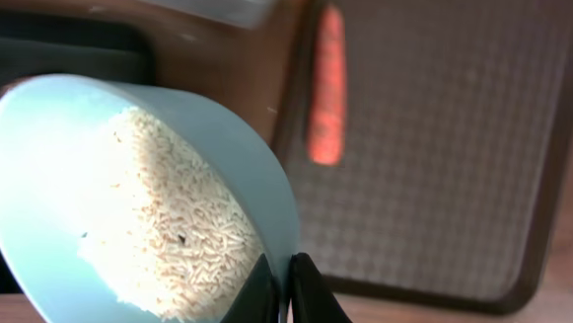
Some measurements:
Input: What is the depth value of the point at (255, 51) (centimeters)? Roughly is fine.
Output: 27 centimeters
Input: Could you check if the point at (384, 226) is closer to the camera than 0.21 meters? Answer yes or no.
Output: no
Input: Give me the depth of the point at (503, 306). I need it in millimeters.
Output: 333 millimeters
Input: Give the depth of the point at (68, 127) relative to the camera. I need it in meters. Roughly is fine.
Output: 0.11 meters
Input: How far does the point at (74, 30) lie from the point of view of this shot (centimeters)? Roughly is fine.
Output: 24 centimeters
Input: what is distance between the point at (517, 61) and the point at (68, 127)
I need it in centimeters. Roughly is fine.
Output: 39 centimeters
